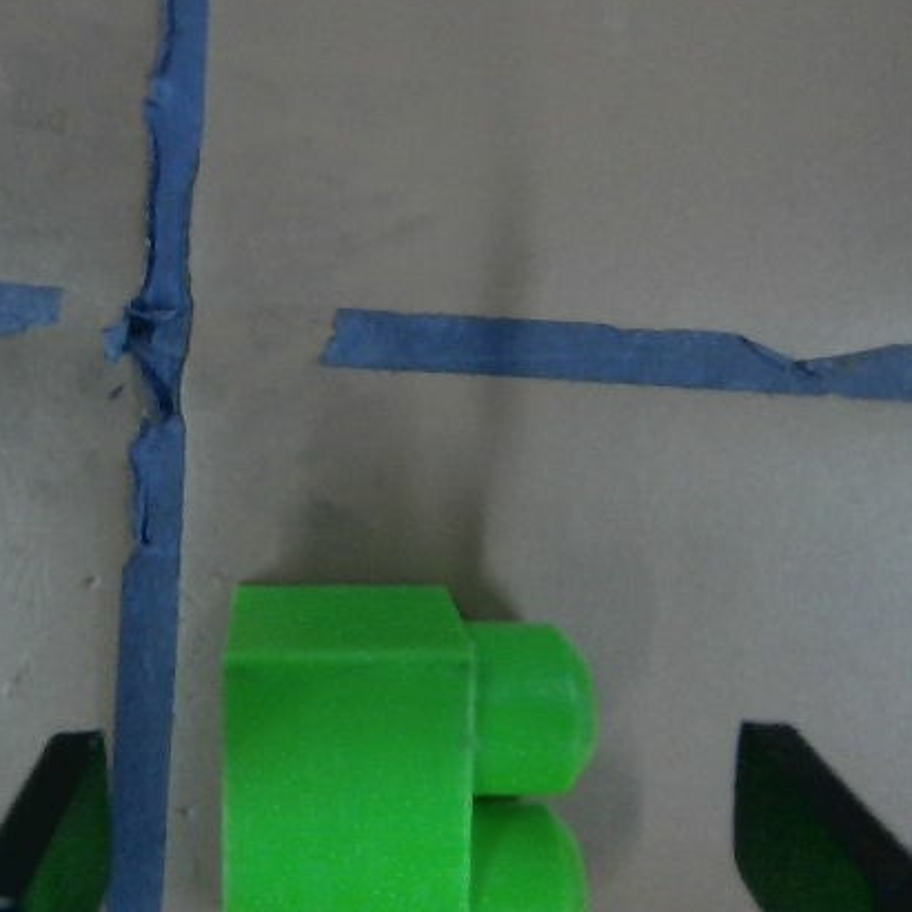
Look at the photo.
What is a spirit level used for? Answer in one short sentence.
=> It is used to check whether a surface is level or upright.
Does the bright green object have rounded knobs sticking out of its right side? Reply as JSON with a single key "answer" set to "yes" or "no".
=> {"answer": "yes"}
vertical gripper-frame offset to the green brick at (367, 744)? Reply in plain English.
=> Nudge it 5mm up.
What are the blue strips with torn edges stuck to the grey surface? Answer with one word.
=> Tape
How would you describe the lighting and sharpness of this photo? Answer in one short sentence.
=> The photo is dimly lit and a little soft and grainy.
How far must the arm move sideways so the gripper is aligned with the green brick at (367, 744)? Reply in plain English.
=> Something like 8mm left.
